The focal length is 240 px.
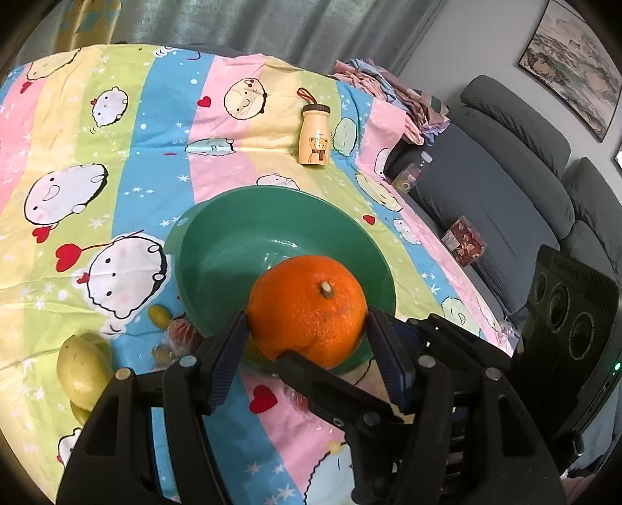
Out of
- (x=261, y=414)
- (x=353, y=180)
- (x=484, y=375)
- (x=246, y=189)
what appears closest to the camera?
(x=484, y=375)

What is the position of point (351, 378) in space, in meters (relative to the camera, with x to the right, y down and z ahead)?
(0.041, 0.132, 0.225)

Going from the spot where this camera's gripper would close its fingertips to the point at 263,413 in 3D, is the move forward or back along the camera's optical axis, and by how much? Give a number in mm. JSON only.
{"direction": "forward", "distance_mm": 42}

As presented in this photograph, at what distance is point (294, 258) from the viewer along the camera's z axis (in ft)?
0.404

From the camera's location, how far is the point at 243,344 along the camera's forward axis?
0.339 ft

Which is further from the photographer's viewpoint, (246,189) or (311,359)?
(246,189)

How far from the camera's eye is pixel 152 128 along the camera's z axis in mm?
327

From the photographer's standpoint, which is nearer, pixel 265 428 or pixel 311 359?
pixel 311 359

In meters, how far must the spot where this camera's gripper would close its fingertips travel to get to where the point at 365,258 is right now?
0.156

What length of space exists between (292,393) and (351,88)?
700 mm

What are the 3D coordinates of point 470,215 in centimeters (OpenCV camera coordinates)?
(49.1, -12.1, 61.6)

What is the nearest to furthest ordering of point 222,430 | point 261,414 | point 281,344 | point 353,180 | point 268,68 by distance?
point 281,344, point 222,430, point 261,414, point 268,68, point 353,180

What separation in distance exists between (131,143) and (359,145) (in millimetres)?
586

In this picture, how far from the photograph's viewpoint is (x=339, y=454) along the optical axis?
0.529 feet

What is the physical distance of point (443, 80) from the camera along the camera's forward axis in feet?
2.861

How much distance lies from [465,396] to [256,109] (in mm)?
523

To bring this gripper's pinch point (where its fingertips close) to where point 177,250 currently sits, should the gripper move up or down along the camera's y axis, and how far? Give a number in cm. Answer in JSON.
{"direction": "up", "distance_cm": 3.7}

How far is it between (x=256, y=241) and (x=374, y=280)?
0.146 metres

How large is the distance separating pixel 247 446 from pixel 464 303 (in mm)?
502

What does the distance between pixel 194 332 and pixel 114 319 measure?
0.092 m

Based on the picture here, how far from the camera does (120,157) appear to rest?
29.5 centimetres

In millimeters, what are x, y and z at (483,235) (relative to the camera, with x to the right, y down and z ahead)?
(525, -56, 592)

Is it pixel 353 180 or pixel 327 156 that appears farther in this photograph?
pixel 353 180

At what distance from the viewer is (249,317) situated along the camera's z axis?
114mm

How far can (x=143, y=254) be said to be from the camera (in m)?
0.220

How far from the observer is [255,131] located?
0.443 metres

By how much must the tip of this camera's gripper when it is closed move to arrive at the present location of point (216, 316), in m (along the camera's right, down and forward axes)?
(-0.093, 0.026, 0.085)
